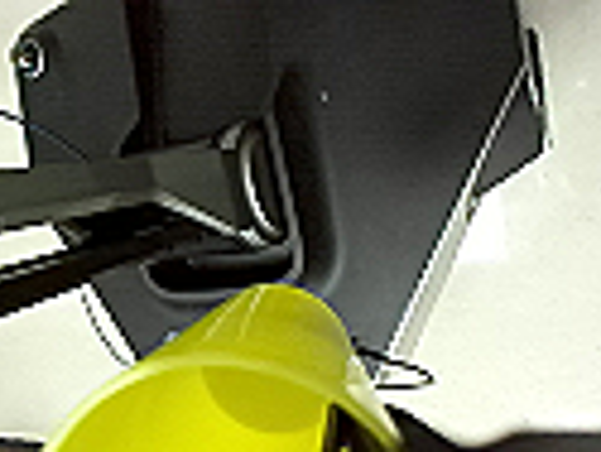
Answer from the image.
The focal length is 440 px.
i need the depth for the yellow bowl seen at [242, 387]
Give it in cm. About 14.8 cm.
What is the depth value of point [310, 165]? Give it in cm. About 43.1 cm.
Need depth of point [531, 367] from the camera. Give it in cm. About 67.9 cm.
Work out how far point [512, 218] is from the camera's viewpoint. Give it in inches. About 25.8 in.
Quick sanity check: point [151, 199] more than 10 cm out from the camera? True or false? True.
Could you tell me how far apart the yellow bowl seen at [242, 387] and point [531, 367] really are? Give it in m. About 0.673 m.
